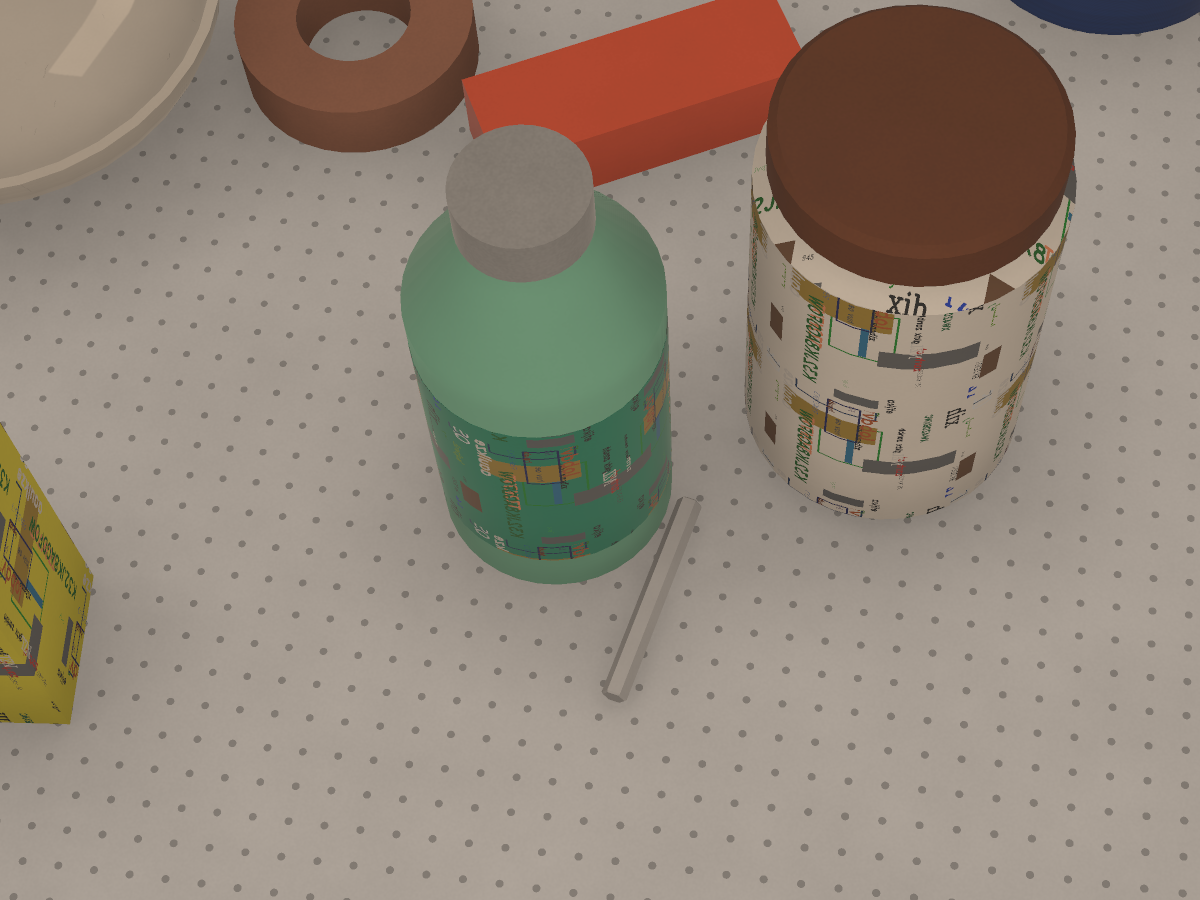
**Question:** Estimate, in the real 3D scene, the distance from point (439, 464) to the bottle at pixel (542, 360). [mm] A rough figure will do. Spell it out.
**Answer:** Seventy-six millimetres

**Question:** In this picture, how far from the camera is the jar at pixel (903, 256)? [mm] A rough figure will do. Spell it out.
**Answer:** Four hundred fifty-five millimetres

**Question:** depth of the bottle at pixel (542, 360)
[mm] A rough figure will do. Spell it out.
**Answer:** Four hundred seventy-one millimetres

**Question:** As seen in the photo, which lies farther from the camera: point (834, 373) or point (139, 311)?
**Answer:** Point (139, 311)

**Question:** I'm checking: point (774, 239) further than 700 millimetres from the camera? Answer yes or no.
**Answer:** No

**Question:** How far does the camera sit from point (1043, 369)? [mm] A rough figure will do. Spell it out.
**Answer:** Five hundred eighty-four millimetres

**Question:** Say whether point (335, 582) is located less than 1100 millimetres from the camera that shot this. Answer yes or no.
**Answer:** Yes

**Question:** How far is point (613, 422) from me, looking through this camera? [mm] A rough figure will do. Spell it out.
**Answer:** Four hundred ninety-five millimetres

